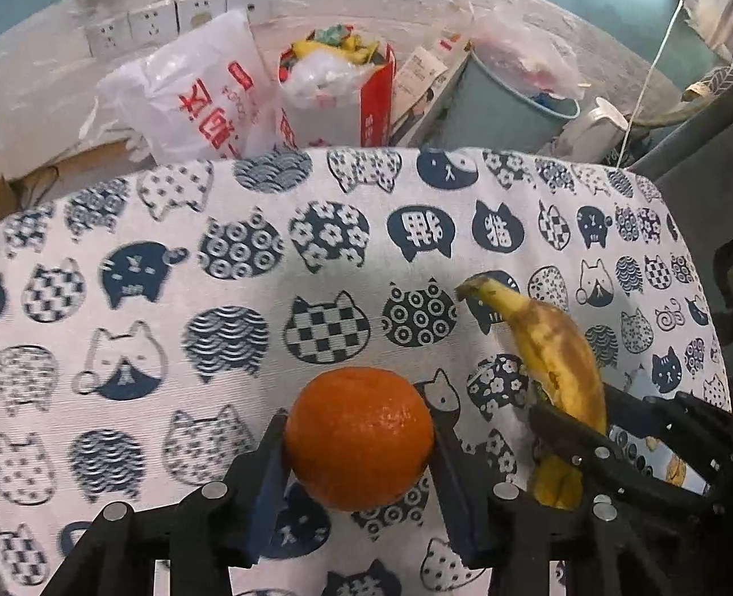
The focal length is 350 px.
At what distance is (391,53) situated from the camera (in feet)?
1.520

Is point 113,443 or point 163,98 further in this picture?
point 163,98

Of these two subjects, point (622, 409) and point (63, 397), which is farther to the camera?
point (622, 409)

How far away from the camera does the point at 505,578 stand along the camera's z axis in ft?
0.147

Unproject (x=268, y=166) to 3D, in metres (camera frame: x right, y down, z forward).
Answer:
(-0.049, -0.068, 0.165)

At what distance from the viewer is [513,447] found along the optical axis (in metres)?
0.166

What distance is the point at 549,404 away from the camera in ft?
0.469

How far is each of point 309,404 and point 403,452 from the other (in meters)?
0.031

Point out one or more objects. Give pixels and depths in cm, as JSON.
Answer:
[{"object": "cat-print tablecloth", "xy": [190, 303], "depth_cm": 14.8}, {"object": "grey bin", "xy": [508, 104], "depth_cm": 49.3}, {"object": "banana", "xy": [559, 360], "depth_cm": 13.9}, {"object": "red box", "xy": [343, 99], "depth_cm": 41.8}]

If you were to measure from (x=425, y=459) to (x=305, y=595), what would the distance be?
9.8 centimetres

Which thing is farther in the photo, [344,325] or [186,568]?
[344,325]

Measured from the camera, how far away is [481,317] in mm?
186

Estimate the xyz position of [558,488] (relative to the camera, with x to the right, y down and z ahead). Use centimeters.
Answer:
(10.1, 9.5, 14.0)

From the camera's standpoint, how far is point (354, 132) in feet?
1.595

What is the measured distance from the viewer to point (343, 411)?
3.65 inches

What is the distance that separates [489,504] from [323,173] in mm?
164

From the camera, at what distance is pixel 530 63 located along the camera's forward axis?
44.2 centimetres

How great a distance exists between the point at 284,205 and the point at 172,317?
0.076m
